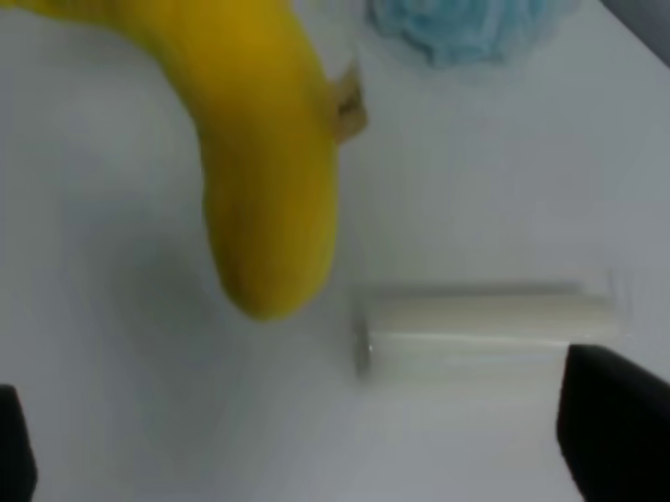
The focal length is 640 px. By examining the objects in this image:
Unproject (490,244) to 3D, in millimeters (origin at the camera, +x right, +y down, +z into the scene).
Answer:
(97, -13, 420)

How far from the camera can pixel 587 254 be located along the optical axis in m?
0.437

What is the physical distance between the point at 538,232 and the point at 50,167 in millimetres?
315

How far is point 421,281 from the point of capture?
1.305 ft

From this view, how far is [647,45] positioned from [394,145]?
25.0 centimetres

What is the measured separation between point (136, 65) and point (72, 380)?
209 millimetres

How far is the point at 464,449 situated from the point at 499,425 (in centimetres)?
2.7

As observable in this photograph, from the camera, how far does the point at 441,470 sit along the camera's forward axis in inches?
14.40

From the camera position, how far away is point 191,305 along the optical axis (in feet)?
1.238

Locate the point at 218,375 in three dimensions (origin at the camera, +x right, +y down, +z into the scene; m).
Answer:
(-0.070, 0.063, 0.365)

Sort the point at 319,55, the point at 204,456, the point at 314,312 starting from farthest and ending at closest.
the point at 319,55
the point at 314,312
the point at 204,456

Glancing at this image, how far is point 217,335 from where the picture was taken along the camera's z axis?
0.374 meters

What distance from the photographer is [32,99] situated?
1.338ft

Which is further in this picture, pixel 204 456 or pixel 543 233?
pixel 543 233

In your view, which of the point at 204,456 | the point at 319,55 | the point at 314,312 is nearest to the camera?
the point at 204,456

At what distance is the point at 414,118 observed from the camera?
17.28 inches

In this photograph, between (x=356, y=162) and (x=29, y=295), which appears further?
(x=356, y=162)

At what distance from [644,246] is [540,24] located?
168 millimetres

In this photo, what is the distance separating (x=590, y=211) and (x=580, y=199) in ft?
0.037

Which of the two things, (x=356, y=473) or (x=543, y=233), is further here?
(x=543, y=233)

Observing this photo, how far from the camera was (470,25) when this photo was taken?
15.93 inches

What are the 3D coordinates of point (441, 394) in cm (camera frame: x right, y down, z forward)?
(6.0, 7.8, 38.3)

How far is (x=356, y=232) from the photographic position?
0.403 metres
